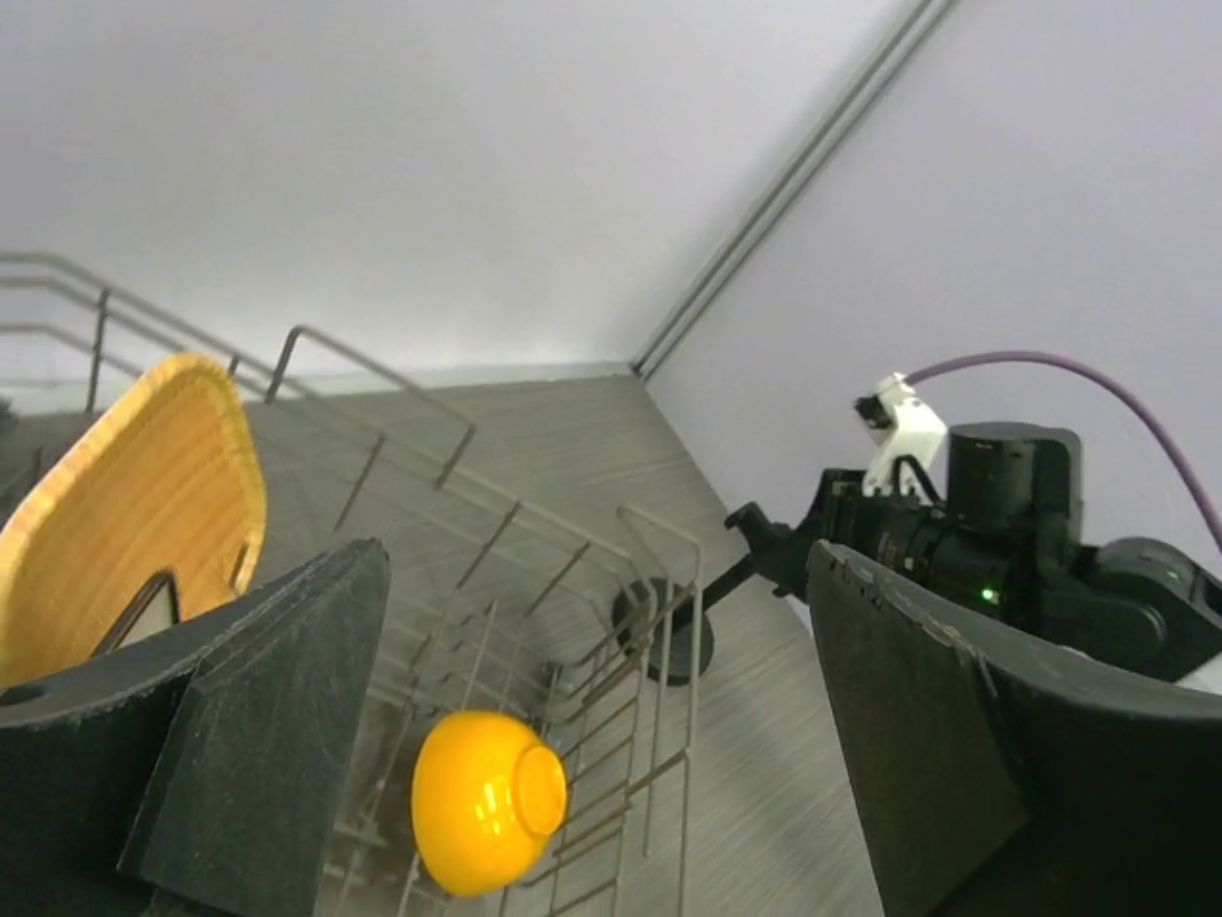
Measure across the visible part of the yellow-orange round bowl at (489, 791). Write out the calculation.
Real span ≈ 9.6 cm
Edges: (411, 804), (566, 804)
Span in the image = 566 − 411 = 155 px
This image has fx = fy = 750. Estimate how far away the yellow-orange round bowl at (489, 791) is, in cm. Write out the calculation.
Depth = focal length × real span / span in the image = 750 × 9.6 / 155 = 46.5 cm
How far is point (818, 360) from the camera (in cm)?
89.0
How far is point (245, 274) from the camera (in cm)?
60.6
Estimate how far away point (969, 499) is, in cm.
43.1
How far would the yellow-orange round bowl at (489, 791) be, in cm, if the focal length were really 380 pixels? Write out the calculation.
Depth = focal length × real span / span in the image = 380 × 9.6 / 155 = 23.5 cm
